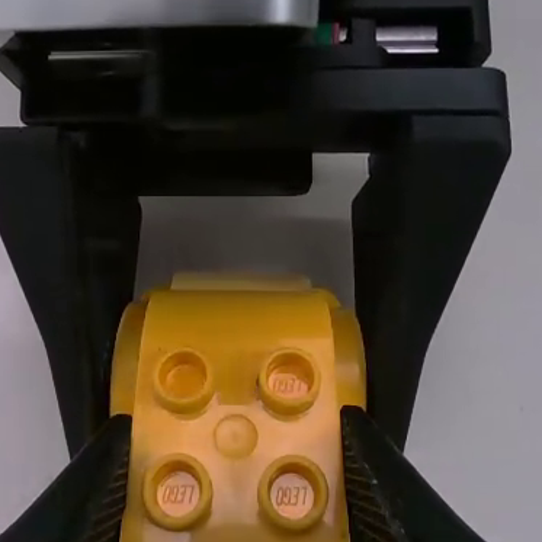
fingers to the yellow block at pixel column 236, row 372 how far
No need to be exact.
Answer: 14mm
